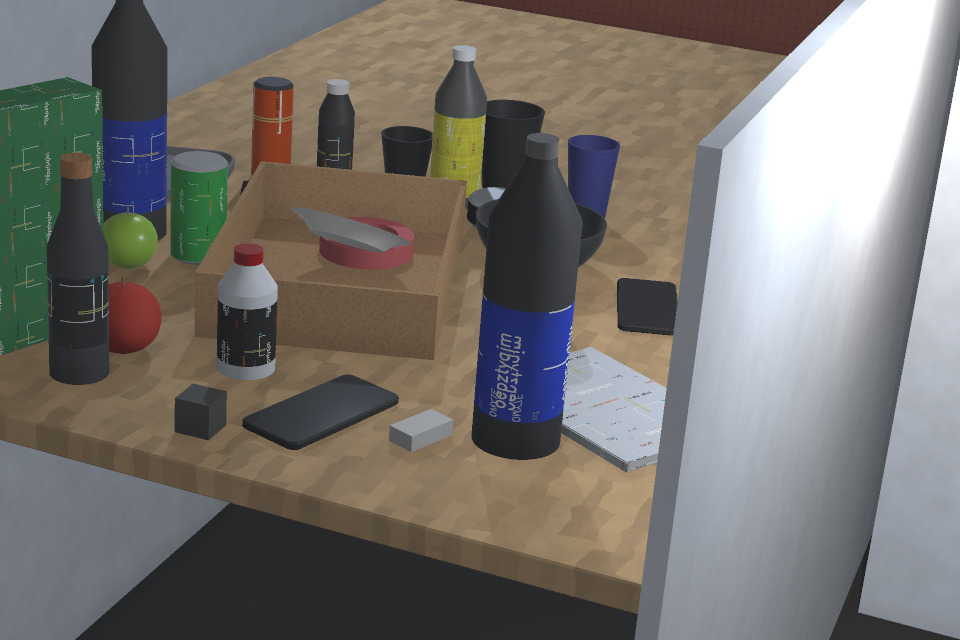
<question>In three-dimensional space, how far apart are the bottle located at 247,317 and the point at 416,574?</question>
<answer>It comes to 1.30 m.</answer>
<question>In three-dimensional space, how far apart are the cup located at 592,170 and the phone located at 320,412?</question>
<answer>It comes to 0.66 m.</answer>
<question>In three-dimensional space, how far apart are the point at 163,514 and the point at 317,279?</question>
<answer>It comes to 1.01 m.</answer>
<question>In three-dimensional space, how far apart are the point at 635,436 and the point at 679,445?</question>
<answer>It comes to 0.31 m.</answer>
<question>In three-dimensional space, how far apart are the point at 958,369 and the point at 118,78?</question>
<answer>It comes to 1.42 m.</answer>
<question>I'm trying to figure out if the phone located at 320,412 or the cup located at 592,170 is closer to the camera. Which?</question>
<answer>The phone sits closer.</answer>
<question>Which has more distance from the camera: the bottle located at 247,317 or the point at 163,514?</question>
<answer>That's the point at 163,514.</answer>
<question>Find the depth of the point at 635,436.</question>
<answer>Close to 1.79 m.</answer>
